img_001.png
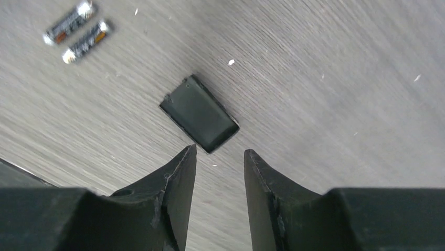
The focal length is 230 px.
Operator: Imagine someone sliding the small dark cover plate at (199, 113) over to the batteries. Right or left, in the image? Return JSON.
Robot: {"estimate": "left"}
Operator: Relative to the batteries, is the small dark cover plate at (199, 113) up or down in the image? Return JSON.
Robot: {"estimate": "down"}
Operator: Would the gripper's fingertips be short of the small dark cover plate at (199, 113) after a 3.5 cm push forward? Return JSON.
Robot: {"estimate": true}
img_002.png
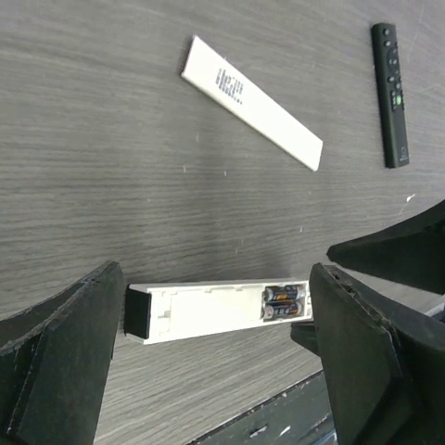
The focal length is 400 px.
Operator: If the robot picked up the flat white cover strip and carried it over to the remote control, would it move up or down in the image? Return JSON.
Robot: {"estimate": "down"}
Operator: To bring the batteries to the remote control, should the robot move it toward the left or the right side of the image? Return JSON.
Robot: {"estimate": "left"}
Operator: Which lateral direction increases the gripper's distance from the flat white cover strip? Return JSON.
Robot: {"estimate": "left"}
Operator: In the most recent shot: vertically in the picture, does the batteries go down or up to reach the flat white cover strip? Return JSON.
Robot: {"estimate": "up"}
